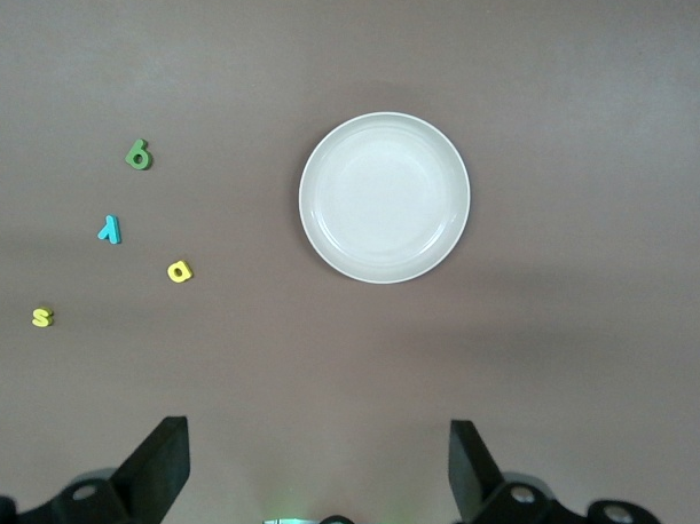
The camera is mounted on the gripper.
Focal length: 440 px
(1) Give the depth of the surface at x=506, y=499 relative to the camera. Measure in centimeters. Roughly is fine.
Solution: roughly 10 centimeters
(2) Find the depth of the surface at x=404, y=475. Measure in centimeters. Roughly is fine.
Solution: roughly 63 centimeters
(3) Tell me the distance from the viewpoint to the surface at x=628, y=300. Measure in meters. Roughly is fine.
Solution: roughly 0.57 meters
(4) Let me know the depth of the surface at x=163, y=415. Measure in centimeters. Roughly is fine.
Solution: roughly 61 centimeters
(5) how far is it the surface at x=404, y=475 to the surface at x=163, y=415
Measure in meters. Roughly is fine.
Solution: roughly 0.35 meters
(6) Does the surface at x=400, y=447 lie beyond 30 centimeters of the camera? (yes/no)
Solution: yes
